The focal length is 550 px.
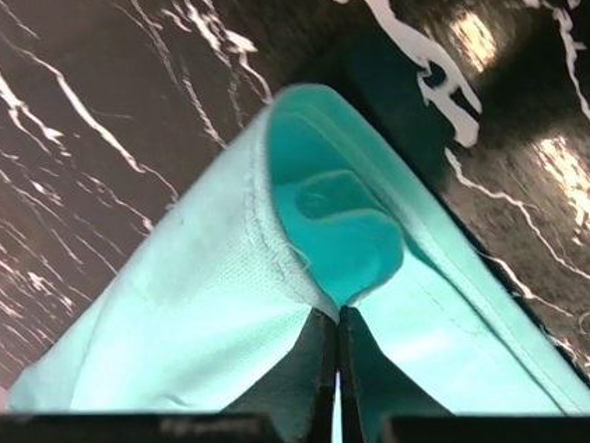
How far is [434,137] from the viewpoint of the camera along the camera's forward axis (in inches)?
5.92

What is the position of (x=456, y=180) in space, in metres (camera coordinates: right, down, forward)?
(0.047, -0.012, 0.155)

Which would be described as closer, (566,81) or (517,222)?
(566,81)

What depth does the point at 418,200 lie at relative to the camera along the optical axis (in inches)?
6.47

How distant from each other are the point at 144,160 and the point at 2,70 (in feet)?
0.254

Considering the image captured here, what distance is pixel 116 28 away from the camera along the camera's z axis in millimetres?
193

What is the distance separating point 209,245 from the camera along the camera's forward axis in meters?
0.163

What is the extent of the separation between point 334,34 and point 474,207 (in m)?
0.063

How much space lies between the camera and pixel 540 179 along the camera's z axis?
14.0cm

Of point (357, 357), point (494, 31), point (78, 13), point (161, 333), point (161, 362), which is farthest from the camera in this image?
point (161, 362)

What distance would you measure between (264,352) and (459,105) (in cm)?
11.2

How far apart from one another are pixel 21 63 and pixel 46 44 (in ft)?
0.086

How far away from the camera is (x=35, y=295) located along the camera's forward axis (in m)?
0.447

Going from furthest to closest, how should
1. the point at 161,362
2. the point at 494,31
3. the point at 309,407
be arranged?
the point at 161,362
the point at 494,31
the point at 309,407

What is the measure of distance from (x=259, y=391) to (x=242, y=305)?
9.4 cm

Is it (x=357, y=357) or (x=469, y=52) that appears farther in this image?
(x=469, y=52)

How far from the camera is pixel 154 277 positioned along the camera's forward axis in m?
0.194

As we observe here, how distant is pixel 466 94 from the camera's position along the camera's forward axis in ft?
0.450

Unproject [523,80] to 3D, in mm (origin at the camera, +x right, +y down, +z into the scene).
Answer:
(54, -33, 126)

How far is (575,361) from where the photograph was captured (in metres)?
0.174

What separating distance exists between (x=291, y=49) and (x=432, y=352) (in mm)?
122

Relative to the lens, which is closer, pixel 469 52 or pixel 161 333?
pixel 469 52

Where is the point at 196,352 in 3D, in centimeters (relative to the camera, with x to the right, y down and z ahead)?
(-4.0, 5.3, 22.4)
